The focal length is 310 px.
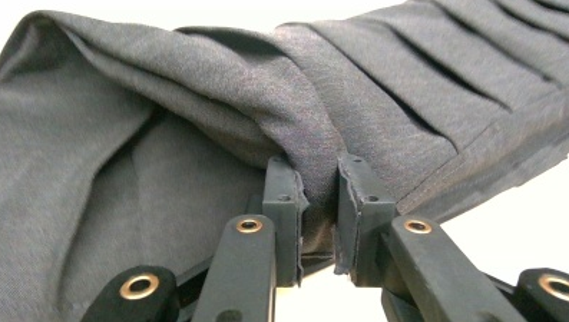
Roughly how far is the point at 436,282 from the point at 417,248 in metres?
0.010

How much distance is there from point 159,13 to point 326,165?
0.774 ft

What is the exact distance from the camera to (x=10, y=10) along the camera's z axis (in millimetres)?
244

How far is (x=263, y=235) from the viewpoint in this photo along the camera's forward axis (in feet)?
0.224

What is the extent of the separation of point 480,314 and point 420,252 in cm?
1.6

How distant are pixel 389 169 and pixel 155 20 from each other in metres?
0.228

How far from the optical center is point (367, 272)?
8.2cm

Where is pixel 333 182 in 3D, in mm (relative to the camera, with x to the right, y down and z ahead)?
(17, 7, 107)

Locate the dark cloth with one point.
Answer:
(221, 99)

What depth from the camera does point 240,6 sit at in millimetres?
284

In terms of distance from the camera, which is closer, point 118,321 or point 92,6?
point 118,321

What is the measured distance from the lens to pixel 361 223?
78 millimetres

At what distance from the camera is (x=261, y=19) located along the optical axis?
274 mm

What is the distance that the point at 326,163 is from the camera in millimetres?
106

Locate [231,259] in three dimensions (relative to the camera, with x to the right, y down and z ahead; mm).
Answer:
(-10, 19, 61)

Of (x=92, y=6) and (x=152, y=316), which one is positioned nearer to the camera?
(x=152, y=316)

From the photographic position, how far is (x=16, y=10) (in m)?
0.244
